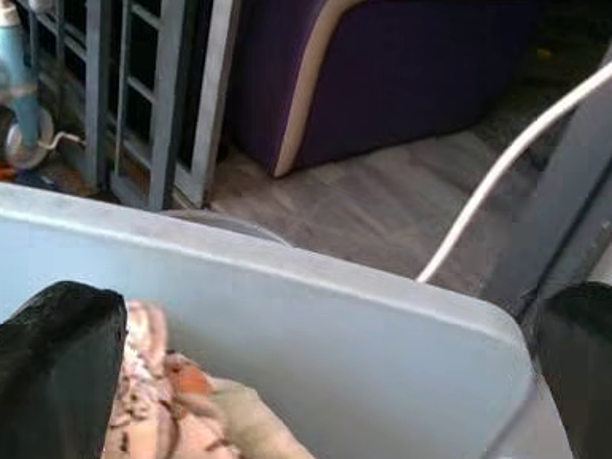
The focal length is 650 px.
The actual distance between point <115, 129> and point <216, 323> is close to 1062 mm.
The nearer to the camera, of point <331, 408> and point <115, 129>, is point <331, 408>.
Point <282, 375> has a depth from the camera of 344 mm.
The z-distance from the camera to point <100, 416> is 91 mm.
